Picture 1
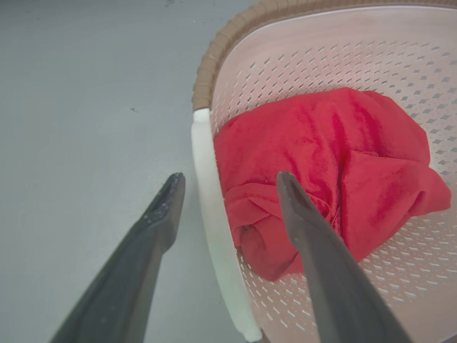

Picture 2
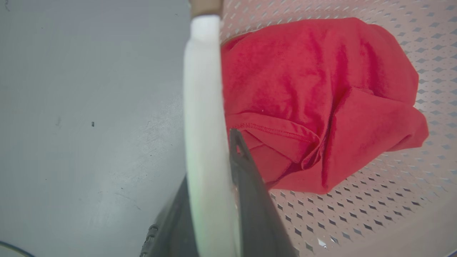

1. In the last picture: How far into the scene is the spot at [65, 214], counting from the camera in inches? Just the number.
13.1
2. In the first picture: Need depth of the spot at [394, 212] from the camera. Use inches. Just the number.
9.3
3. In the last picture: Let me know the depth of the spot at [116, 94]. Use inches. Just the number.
15.3
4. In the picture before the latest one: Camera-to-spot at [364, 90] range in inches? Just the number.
11.2
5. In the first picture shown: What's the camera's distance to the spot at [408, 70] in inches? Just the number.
9.9
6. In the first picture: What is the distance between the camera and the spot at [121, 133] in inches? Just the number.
11.5
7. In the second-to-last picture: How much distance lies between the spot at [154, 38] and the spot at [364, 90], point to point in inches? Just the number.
11.0
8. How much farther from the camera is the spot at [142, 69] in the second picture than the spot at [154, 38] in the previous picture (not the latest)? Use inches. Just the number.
4.1
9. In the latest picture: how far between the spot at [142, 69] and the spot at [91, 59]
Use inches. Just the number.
4.5
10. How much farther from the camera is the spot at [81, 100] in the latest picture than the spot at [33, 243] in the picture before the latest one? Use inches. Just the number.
4.2
